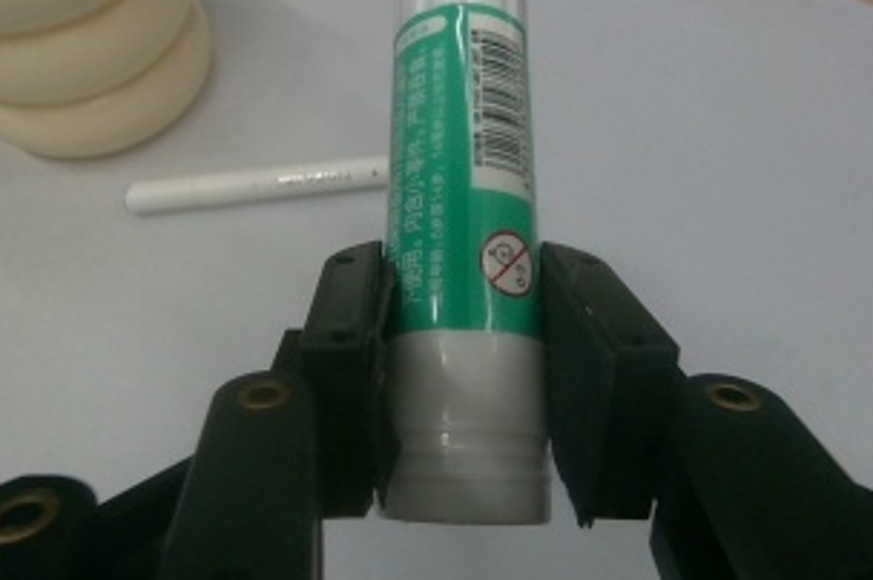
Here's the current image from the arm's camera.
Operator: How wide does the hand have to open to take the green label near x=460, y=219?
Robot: approx. 0.023 m
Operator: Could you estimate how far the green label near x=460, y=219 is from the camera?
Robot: approx. 0.096 m
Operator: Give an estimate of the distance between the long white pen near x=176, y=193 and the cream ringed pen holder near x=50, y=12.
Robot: approx. 0.073 m
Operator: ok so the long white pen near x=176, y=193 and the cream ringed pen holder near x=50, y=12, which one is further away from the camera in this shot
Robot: the long white pen
